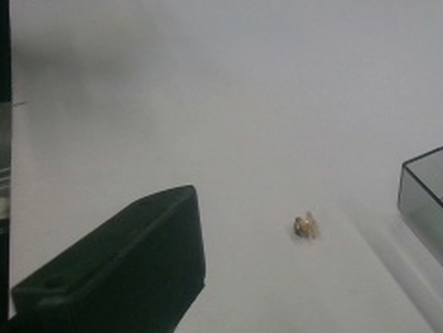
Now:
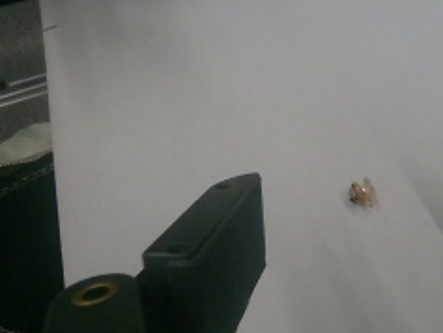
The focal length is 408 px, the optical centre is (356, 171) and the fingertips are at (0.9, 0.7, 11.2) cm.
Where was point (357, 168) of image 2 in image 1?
[300, 207]
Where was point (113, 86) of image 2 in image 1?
[76, 149]
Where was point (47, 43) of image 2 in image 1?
[15, 116]
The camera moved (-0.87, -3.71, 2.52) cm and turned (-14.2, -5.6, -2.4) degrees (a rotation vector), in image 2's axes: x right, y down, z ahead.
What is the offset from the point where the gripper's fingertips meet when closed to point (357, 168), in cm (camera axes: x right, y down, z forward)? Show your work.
Match in image 1: (300, 207)
Lens distortion: small
With the camera's turn undone = (300, 207) rotated by (14.2, 5.6, 2.4) degrees = (341, 104)
Parallax in y = 104 − 168 = -64 px
Pixels from centre = 104 − 171 = -67 px
Depth = (focal length × move down − pixels from centre × move ahead) / parallax = (408 × (-3.71) − (-67) × 2.52) / (-64) = (-1513.68 − (-168.84)) / (-64) = -1344.84 / (-64) = 21.0 cm
Right of the camera = (x − centre x) × depth / focal length = (357 − 356) × 21.0 / 408 = 0.1 cm
Down from the camera = (y − centre y) × depth / focal length = (168 − 171) × 21.0 / 408 = -0.2 cm
From the fingertips = (right, down, depth) − fingertips = (0.1, -0.2, 21.0) − (0.9, 0.7, 11.2) = (-0.8, -0.9, 9.8) cm
Is that point where the fingertips would close? no
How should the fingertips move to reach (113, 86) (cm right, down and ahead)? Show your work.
Match in image 1: (76, 149)
Lens distortion: small
With the camera's turn undone = (76, 149) rotated by (14.2, 5.6, 2.4) degrees = (123, 38)
Parallax in y = 38 − 86 = -48 px
Pixels from centre = 38 − 171 = -133 px
Depth = (focal length × move down − pixels from centre × move ahead) / parallax = (408 × (-3.71) − (-133) × 2.52) / (-48) = (-1513.68 − (-335.16)) / (-48) = -1178.52 / (-48) = 24.6 cm
Right of the camera ≈ -14.8 cm
Down from the camera ≈ -5.2 cm
From the fingertips = (right, down, depth) − fingertips = (-14.8, -5.2, 24.6) − (0.9, 0.7, 11.2) = (-15.7, -5.9, 13.4) cm
Is that point where the fingertips would close? no
